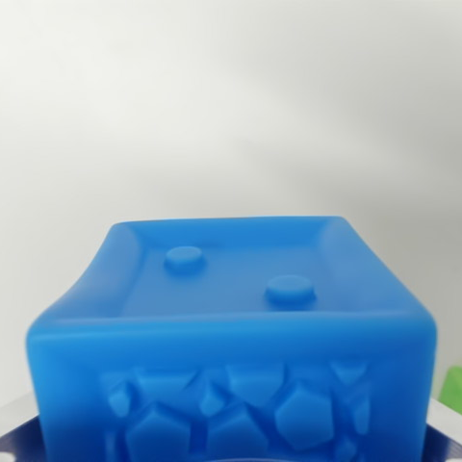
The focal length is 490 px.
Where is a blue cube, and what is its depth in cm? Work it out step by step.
Position in the image: (223, 337)
Edge pixels: (28, 339), (435, 339)
Apparent size = 435 - 28 = 407 px
Actual size ≈ 5.8 cm
Depth = focal length · actual size / apparent size = 490 · 5.8 / 407 = 7.0 cm
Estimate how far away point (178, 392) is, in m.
0.07
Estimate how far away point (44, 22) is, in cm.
22.8
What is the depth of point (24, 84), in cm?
23.5
